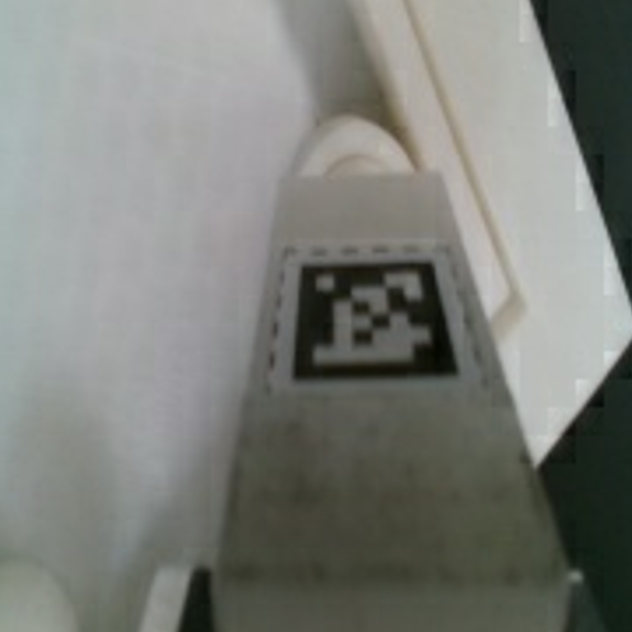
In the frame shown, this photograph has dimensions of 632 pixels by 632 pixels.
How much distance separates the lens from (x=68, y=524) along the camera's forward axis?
0.513 feet

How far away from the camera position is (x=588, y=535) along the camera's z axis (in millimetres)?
168

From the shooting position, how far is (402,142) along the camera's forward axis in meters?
0.136

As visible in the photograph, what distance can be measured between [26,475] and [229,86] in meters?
0.082

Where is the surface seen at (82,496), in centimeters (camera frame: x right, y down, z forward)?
(-6.5, 2.8, 15.6)

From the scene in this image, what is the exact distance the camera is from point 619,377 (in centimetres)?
16.1

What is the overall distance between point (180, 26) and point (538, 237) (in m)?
0.091

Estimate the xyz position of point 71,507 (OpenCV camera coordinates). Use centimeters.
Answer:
(-6.8, 3.0, 15.6)

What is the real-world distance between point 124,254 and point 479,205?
9.0cm

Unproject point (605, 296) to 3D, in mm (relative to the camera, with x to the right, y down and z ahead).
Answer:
(67, -3, 128)

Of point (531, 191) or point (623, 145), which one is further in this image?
point (623, 145)

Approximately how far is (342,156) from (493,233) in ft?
0.117

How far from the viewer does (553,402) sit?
13.1 centimetres

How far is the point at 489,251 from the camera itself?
0.125m

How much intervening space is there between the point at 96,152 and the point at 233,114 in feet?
0.115

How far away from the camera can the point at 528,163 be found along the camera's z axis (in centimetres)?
12.3

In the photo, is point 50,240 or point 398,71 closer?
point 398,71

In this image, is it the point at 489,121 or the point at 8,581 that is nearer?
the point at 489,121

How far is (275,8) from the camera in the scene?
14.0cm

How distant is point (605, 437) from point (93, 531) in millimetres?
149

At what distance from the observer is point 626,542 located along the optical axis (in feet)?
0.554
